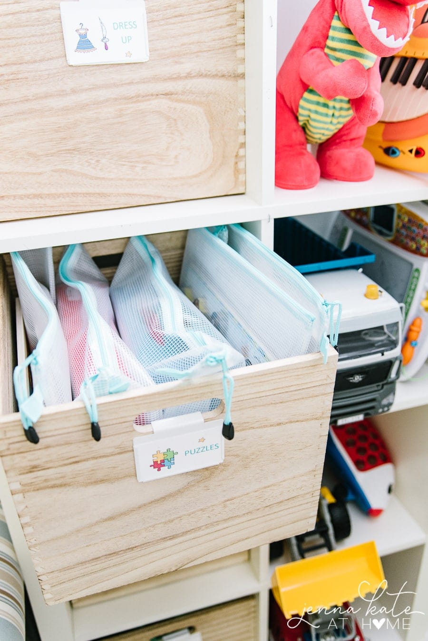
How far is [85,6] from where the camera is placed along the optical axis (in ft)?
1.91

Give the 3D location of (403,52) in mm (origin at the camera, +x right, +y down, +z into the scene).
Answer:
(298, -421, 808)

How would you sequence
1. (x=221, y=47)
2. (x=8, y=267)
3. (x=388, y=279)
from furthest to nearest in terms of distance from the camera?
1. (x=388, y=279)
2. (x=8, y=267)
3. (x=221, y=47)

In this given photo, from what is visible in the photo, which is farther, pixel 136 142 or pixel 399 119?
pixel 399 119

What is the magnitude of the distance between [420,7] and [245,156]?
36cm

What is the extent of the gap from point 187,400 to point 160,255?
361mm

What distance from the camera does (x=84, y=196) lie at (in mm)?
682

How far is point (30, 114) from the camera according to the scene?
0.62 meters

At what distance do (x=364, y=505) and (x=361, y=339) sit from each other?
0.49 m

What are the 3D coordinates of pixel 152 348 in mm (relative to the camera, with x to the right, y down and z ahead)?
(-75, 34, 625)

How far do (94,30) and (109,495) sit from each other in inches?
20.5

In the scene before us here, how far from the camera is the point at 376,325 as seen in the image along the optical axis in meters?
0.81

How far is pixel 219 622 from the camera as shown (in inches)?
39.7

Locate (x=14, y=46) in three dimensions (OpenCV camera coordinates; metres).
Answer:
(-0.23, -0.31, 0.58)

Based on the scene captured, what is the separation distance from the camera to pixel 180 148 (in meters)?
0.68

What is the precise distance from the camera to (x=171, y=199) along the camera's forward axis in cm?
72

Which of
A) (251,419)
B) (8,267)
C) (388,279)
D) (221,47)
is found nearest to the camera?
(251,419)

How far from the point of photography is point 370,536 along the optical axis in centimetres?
108

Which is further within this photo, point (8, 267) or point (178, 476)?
point (8, 267)

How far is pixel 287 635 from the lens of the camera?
1.07 metres

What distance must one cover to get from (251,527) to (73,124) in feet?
1.77

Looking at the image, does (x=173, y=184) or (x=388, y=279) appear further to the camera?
(x=388, y=279)

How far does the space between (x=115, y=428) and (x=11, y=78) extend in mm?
421
